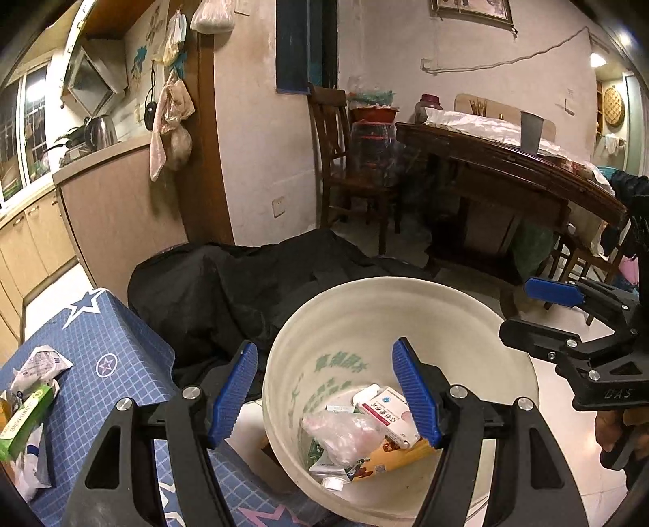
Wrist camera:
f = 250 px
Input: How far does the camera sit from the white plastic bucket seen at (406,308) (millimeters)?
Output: The white plastic bucket seen at (406,308) sits about 278 mm away.
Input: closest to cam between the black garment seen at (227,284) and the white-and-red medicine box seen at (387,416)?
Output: Should be the white-and-red medicine box.
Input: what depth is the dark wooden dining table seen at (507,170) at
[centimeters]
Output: Its depth is about 46.9 cm.
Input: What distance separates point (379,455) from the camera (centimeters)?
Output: 26.3 cm or so.
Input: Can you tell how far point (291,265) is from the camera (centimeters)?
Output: It's about 100.8 cm away.
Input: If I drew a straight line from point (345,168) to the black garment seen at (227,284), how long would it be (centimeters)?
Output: That's roughly 111.5 cm.
